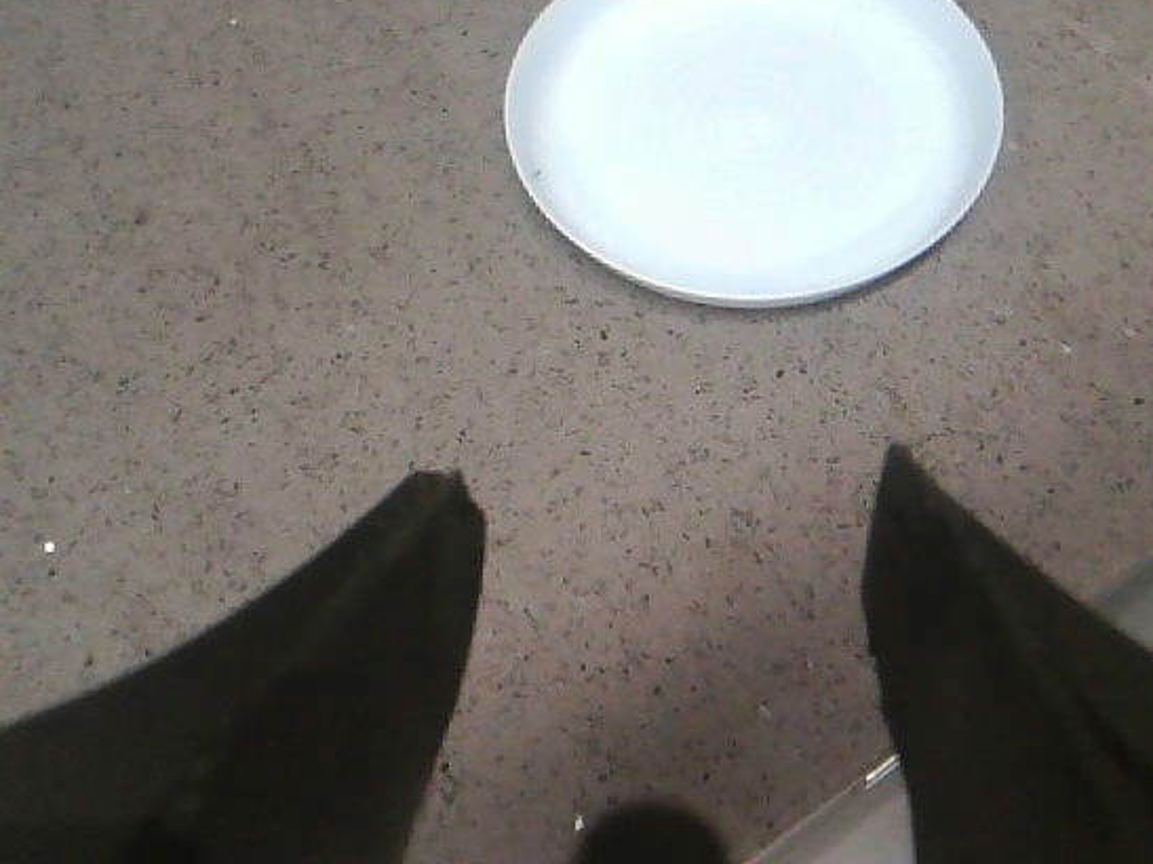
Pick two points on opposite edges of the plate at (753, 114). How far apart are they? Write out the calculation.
True span ~ 18.2 cm
Edges: (504, 116), (1002, 116)
Apparent span = 1002 - 504 = 498 px
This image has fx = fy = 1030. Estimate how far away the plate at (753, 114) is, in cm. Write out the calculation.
Depth = focal length * true span / apparent span = 1030 * 18.2 / 498 = 37.6 cm
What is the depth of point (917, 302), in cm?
35.7
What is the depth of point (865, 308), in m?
0.357
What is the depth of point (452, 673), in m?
0.111
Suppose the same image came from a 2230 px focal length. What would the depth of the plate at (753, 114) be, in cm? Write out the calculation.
Depth = focal length * true span / apparent span = 2230 * 18.2 / 498 = 81.5 cm
